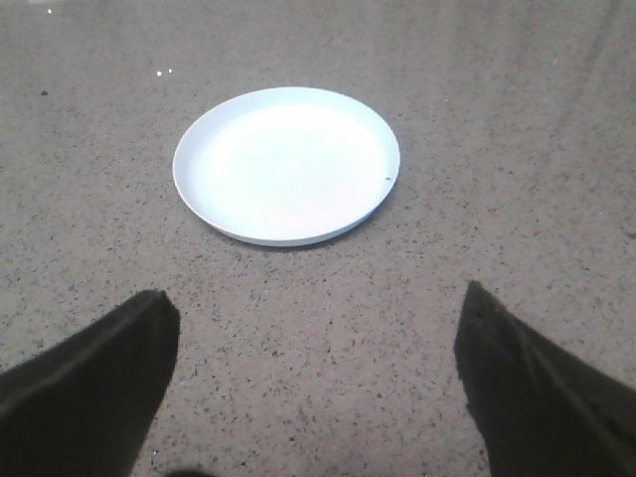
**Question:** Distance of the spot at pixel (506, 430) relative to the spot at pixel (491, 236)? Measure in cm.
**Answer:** Best guess: 28.9 centimeters.

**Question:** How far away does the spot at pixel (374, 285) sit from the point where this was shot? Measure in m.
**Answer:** Its depth is about 0.337 meters.

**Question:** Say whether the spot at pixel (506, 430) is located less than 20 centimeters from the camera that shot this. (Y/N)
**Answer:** Y

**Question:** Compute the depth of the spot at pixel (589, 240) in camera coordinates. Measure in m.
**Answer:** 0.354 meters or so.

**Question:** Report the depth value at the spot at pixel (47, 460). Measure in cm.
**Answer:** 7.0 centimeters, roughly.

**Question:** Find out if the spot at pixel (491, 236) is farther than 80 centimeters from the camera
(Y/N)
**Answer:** N

